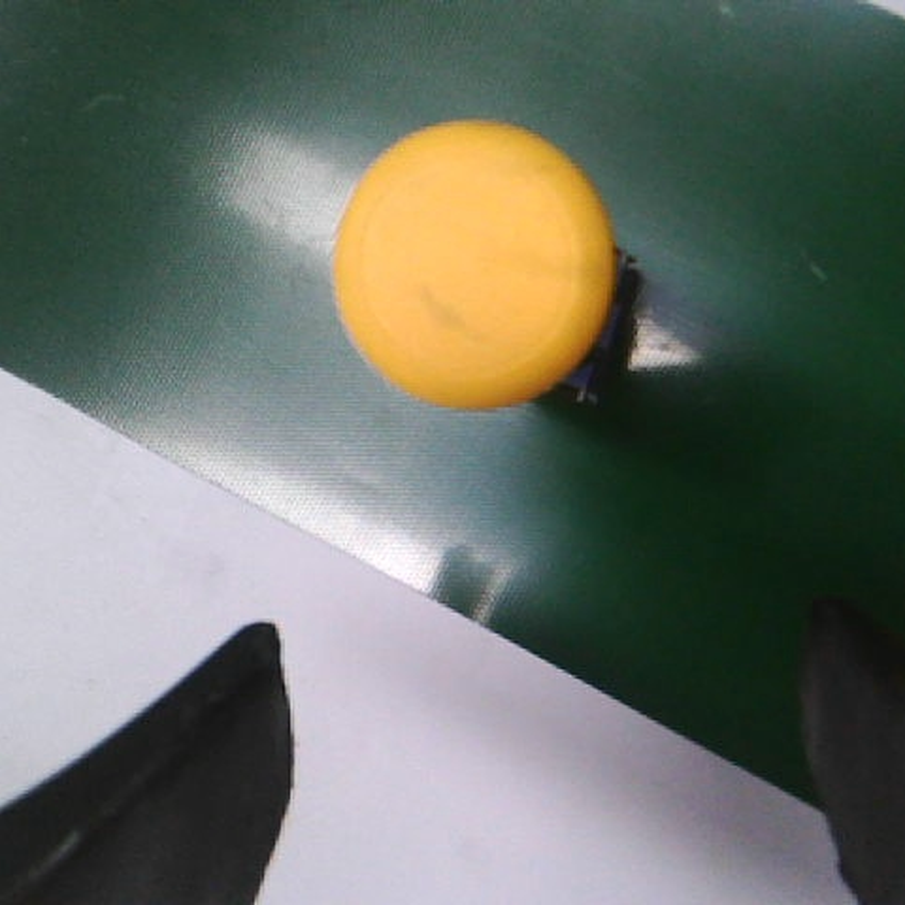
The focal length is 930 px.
For my lab report, what is the width of the yellow button located at (476,259)?
=> I'd estimate 3.2 cm.
